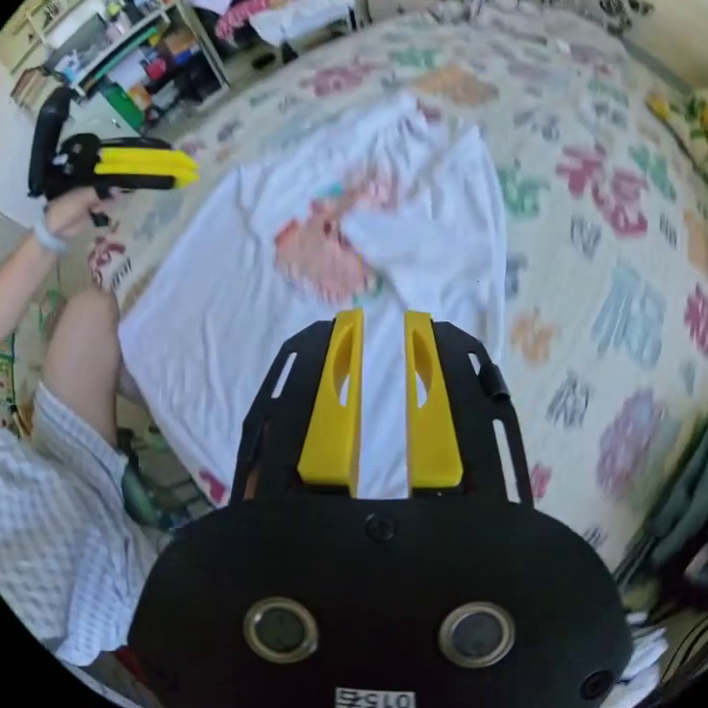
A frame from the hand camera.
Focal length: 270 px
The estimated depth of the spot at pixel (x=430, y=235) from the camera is 34.7 centimeters.
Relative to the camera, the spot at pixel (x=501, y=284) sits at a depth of 31.4 centimeters.
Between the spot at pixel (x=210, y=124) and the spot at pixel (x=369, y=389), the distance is 82.2 centimeters.
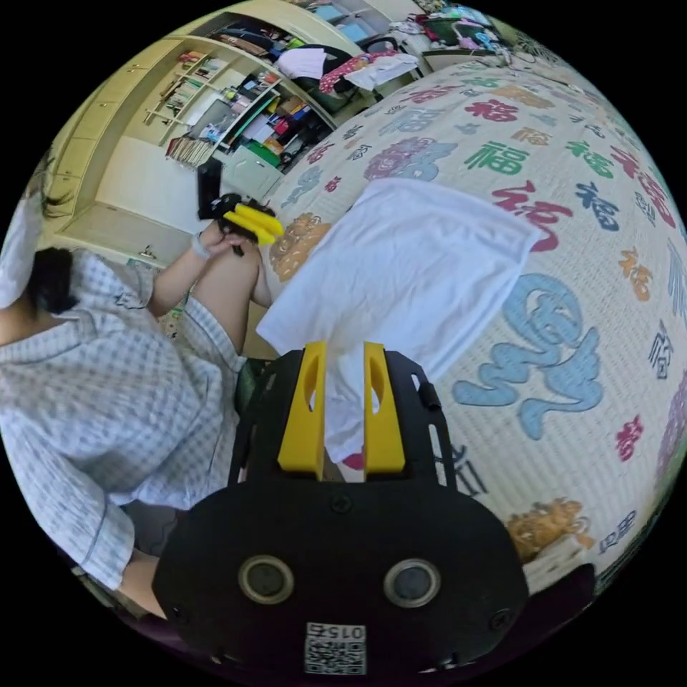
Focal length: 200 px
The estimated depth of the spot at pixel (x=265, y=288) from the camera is 49.7 centimeters.
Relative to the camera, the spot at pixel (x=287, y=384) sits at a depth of 8.8 centimeters.
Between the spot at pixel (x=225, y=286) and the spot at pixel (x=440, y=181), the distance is 53.9 centimeters.
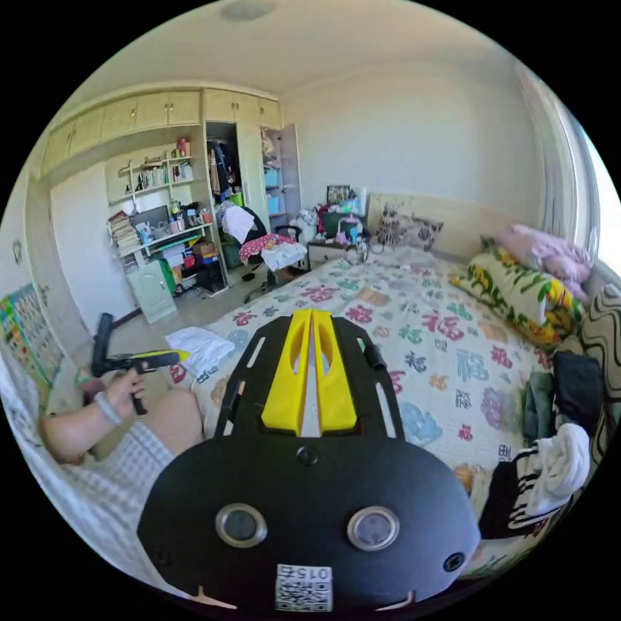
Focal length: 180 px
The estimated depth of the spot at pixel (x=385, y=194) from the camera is 174.4 centimeters.
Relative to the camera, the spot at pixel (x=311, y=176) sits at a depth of 221.1 centimeters.
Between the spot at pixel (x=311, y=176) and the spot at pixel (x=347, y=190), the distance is 64.7 centimeters.
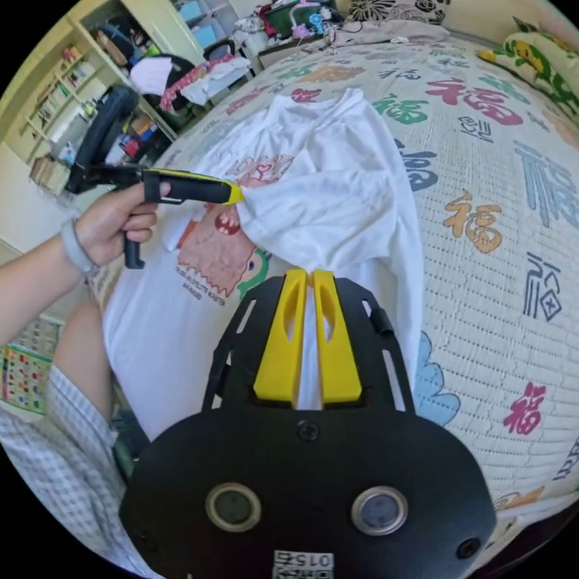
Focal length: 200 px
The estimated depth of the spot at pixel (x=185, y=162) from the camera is 45.5 centimeters.
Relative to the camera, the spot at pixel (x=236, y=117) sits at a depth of 43.8 centimeters.
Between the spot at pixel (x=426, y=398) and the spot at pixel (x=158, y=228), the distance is 52.0 centimeters.
